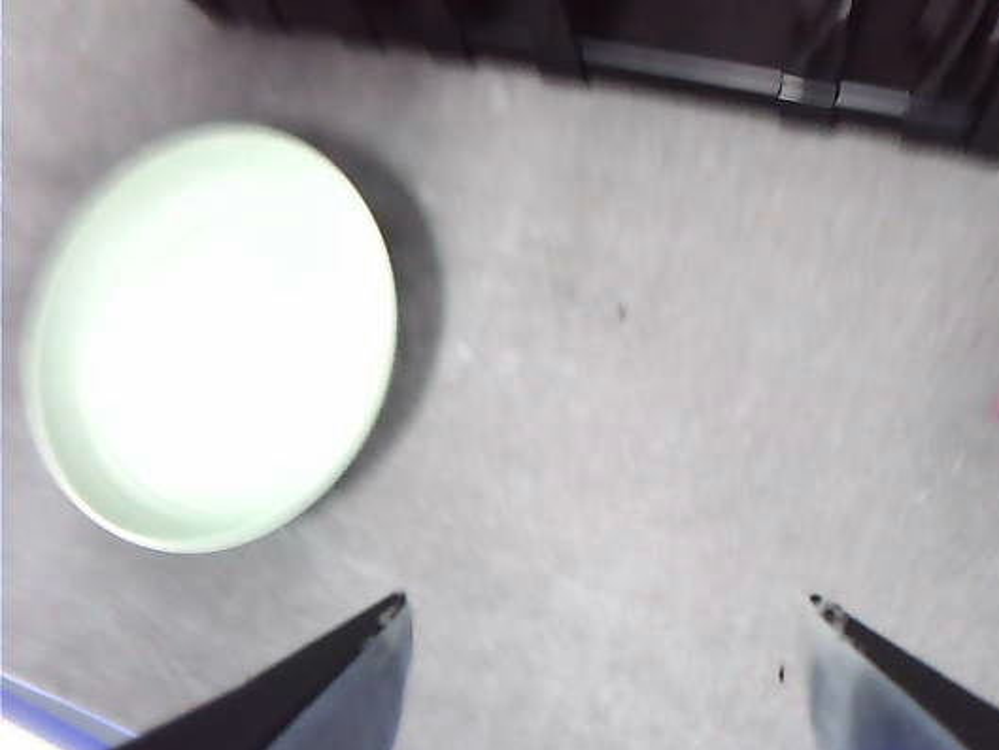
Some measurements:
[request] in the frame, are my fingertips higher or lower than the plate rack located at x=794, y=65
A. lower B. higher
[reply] A
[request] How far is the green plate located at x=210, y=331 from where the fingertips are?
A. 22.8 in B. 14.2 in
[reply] B
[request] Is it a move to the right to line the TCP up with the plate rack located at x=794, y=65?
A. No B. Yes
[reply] B
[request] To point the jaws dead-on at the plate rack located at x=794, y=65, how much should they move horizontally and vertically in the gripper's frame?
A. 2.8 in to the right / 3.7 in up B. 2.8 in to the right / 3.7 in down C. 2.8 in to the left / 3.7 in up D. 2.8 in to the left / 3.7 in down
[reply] A
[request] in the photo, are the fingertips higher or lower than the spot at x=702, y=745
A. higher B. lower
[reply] A
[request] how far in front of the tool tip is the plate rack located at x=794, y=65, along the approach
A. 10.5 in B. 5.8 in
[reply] A
